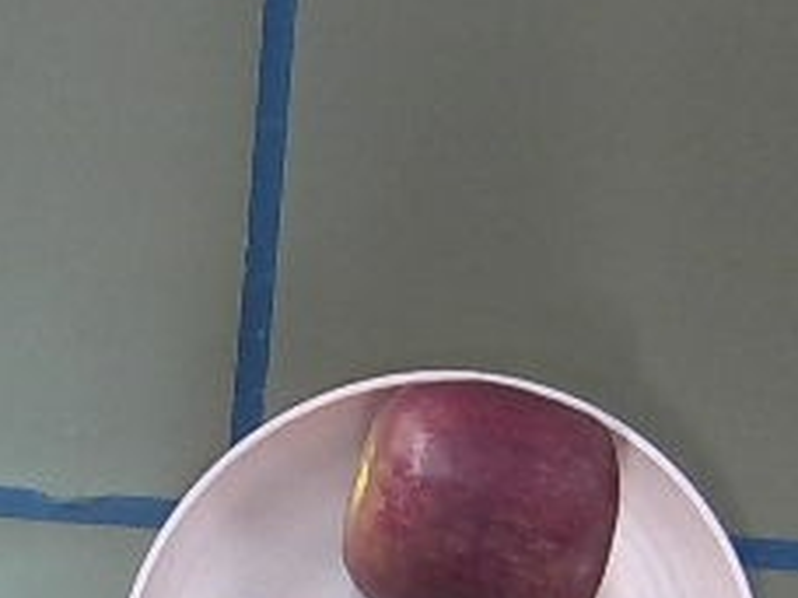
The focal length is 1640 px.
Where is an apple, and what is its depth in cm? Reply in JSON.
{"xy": [484, 505], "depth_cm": 43.5}
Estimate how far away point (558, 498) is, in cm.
43.5
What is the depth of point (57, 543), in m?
0.517
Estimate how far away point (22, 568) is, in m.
0.518
